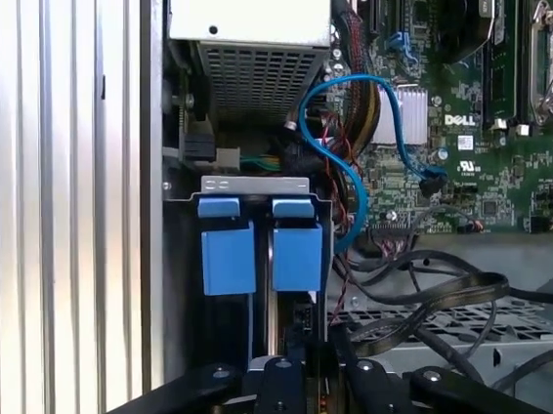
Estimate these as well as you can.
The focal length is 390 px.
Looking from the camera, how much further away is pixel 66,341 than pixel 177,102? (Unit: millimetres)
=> 118 mm
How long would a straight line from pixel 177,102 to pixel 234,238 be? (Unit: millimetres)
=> 66 mm
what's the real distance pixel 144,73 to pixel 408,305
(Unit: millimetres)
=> 248 mm
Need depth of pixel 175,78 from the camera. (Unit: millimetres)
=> 166 mm
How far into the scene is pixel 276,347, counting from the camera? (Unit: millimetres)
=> 165 mm
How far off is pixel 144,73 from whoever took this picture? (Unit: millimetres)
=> 143 mm
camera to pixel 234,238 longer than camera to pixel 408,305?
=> nope
